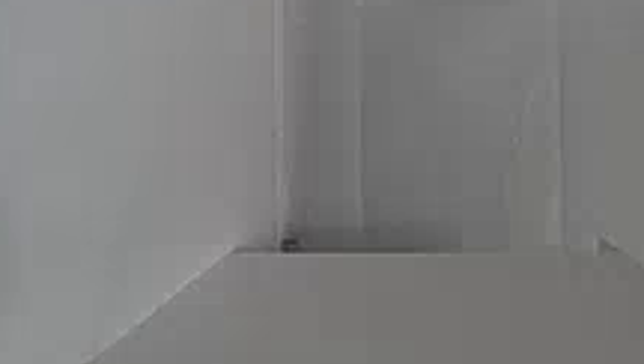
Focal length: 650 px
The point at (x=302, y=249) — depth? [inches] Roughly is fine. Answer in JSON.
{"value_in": 38}
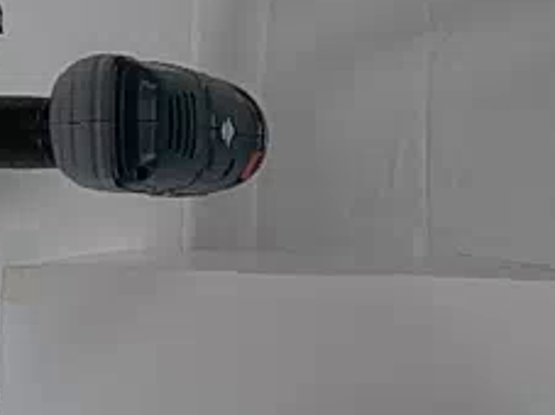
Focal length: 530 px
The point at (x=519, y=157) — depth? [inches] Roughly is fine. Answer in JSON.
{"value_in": 36}
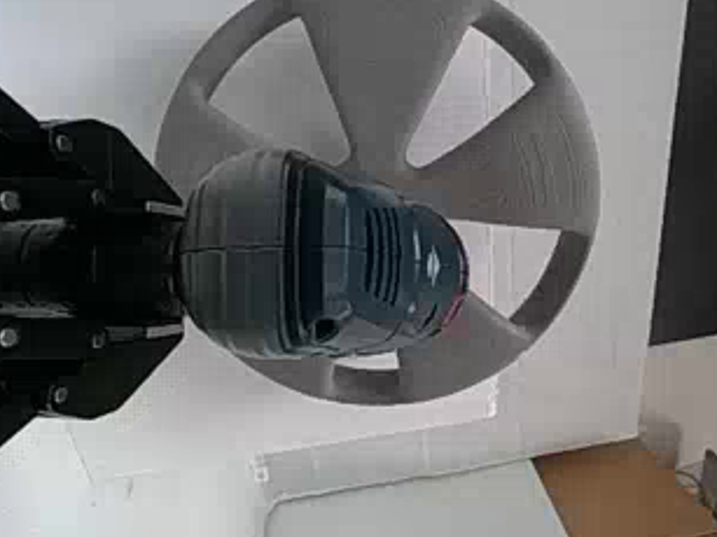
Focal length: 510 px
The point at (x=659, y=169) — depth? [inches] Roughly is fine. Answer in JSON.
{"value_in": 40}
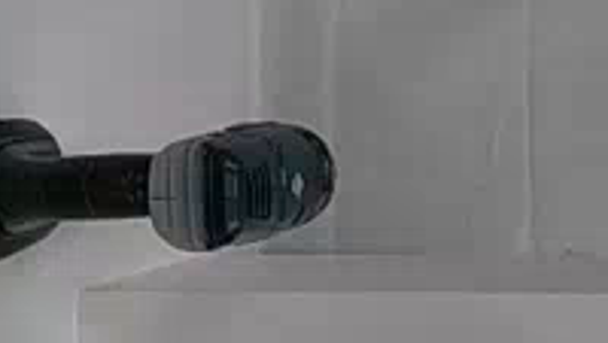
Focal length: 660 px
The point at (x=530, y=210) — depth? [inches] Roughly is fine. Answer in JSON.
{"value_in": 38}
